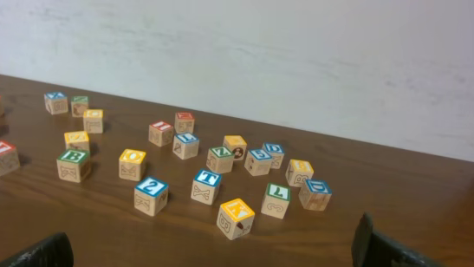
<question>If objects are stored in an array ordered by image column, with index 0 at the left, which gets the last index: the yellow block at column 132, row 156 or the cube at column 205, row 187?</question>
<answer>the cube</answer>
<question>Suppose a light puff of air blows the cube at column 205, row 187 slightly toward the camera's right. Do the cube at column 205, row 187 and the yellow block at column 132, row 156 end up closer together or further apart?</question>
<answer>further apart</answer>
